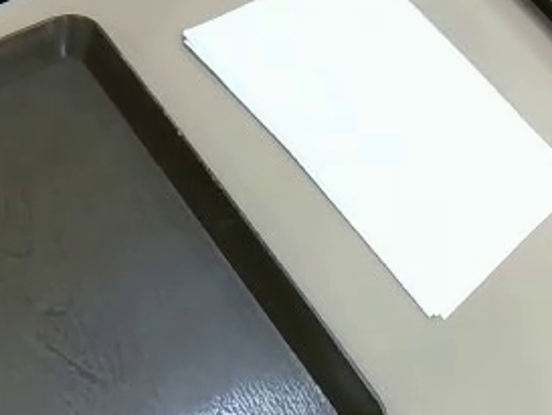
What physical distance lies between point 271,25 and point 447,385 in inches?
12.85

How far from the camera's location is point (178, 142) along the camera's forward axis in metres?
0.50

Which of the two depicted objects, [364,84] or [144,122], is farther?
[364,84]

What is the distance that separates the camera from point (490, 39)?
26.66 inches

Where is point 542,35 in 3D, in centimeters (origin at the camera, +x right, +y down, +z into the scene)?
(27.4, -17.9, 70.4)

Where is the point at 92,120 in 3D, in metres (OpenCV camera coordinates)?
(-0.132, -0.064, 0.516)

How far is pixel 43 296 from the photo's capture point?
0.44 m

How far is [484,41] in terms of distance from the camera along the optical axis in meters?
0.67

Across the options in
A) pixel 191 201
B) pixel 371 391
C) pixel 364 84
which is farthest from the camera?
pixel 364 84

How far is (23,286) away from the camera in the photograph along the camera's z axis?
17.50 inches

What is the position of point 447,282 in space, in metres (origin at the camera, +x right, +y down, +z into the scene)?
(0.129, 0.054, 0.533)

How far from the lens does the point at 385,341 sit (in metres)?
0.50

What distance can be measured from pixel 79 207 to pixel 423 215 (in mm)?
257

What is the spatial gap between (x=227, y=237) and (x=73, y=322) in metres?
0.12

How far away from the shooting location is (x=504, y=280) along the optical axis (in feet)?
1.80

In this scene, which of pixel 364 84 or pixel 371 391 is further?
pixel 364 84

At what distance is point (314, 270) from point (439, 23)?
29.9 cm

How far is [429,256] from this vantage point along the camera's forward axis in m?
0.54

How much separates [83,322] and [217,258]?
10.0cm

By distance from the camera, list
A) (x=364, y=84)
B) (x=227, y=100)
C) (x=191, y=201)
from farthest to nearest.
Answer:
(x=364, y=84) → (x=227, y=100) → (x=191, y=201)

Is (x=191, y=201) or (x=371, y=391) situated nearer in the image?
(x=371, y=391)

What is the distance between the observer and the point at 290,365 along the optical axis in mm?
465

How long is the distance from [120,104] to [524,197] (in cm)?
33.6
